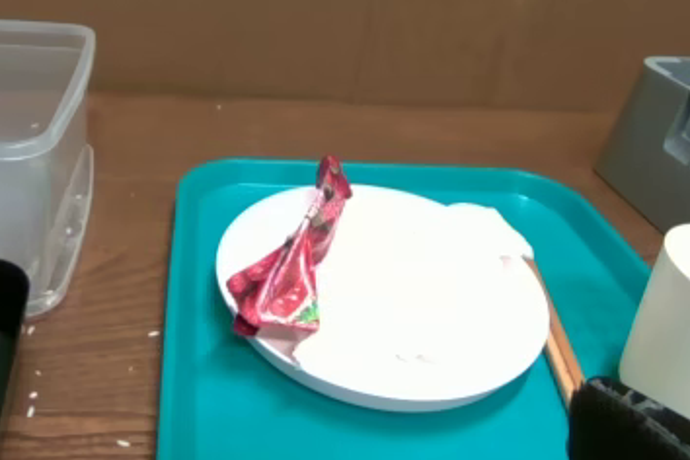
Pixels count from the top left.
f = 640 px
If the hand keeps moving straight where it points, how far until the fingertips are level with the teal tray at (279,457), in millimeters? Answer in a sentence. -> The approach depth from the fingertips to the teal tray at (279,457) is about 125 mm.
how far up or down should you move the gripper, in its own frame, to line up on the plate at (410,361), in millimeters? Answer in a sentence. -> For the arm to point straight at the plate at (410,361), its up/down shift in the gripper's own frame is 159 mm down.
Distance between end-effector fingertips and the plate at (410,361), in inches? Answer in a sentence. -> The gap from the gripper tips to the plate at (410,361) is around 10 in.
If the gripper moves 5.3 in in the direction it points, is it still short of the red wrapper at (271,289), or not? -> Yes
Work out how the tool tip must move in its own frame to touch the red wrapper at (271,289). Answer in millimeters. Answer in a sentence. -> The hand-frame displacement from the fingertips to the red wrapper at (271,289) is 1 mm to the right, 115 mm down and 185 mm forward.
